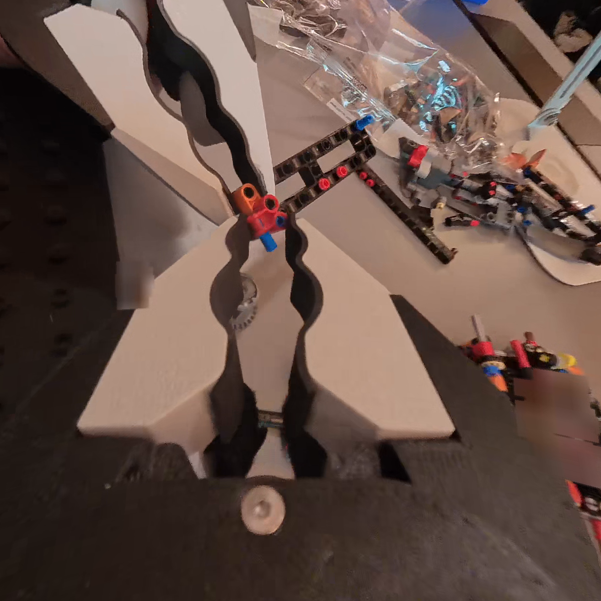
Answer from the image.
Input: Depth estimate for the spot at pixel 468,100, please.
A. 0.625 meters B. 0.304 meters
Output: B
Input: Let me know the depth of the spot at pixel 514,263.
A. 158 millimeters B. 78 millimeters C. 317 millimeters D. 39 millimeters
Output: C
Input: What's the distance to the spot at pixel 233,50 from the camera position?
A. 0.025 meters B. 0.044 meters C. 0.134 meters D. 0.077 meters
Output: C
